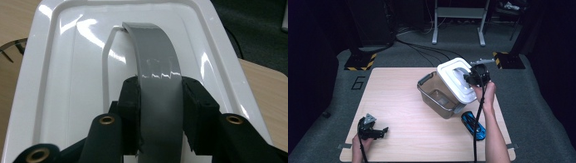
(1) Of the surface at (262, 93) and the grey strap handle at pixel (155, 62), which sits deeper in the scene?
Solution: That would be the surface at (262, 93).
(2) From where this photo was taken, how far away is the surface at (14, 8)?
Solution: 19.4 inches or so.
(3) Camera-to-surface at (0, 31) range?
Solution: The depth is 17.4 inches.
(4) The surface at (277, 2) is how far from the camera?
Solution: Depth: 61.3 inches.
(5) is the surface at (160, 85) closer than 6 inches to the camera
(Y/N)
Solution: Y
